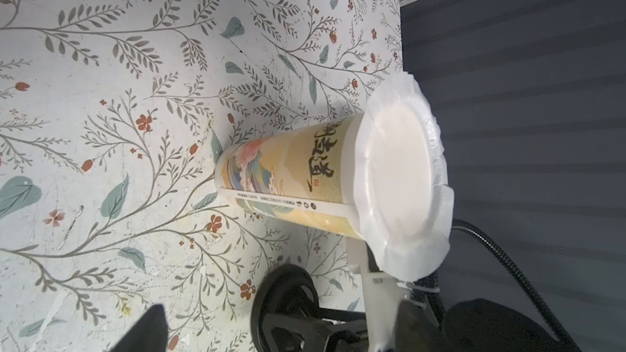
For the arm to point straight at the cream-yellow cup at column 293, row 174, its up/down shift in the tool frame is 2.8 centimetres down.
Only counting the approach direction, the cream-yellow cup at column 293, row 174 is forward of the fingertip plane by 11.8 centimetres.
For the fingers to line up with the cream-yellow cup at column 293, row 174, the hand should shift 1.0 centimetres to the right.
